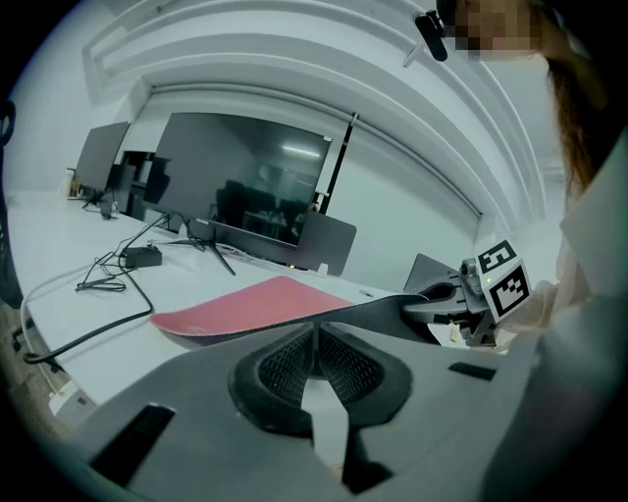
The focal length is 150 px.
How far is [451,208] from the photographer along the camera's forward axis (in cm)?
107.9

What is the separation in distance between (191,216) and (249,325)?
1.338ft

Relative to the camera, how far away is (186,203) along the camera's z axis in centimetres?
37.8

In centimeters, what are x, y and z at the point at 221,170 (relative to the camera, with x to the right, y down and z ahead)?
(-28.8, -24.4, 37.5)

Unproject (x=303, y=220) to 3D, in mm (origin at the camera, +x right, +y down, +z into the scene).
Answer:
(-37, -90, 436)

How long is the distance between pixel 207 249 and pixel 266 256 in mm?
230

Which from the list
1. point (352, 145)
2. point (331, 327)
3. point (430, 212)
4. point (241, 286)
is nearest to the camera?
point (331, 327)

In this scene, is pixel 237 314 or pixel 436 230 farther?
pixel 436 230

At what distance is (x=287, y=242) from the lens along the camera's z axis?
1.454ft

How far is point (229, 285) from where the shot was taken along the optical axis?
312mm

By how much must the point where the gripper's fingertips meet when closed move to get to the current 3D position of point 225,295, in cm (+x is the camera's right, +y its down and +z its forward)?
(-19.3, 4.0, 15.8)

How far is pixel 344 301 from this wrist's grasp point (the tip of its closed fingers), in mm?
358

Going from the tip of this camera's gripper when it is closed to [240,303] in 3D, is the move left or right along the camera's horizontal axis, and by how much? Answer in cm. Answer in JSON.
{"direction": "left", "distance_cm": 15.6}

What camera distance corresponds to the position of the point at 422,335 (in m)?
0.176

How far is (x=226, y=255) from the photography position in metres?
0.497

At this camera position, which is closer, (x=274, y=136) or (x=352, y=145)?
(x=274, y=136)

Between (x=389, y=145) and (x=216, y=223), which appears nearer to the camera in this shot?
(x=216, y=223)

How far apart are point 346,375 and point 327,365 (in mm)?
20

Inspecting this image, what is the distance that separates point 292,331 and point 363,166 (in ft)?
3.515

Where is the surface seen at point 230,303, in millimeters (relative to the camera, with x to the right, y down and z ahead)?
(-164, 102, 251)

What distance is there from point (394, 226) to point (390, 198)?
208 mm

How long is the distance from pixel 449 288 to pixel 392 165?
1.062 meters

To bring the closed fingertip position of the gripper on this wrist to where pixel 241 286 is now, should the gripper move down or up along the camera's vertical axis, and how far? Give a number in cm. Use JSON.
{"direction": "down", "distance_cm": 3.5}

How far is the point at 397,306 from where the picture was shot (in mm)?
214

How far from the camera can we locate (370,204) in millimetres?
942

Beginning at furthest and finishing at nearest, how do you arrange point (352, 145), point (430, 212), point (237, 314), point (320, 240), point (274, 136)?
point (430, 212)
point (352, 145)
point (320, 240)
point (274, 136)
point (237, 314)

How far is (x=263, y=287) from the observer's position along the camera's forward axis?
1.201 ft
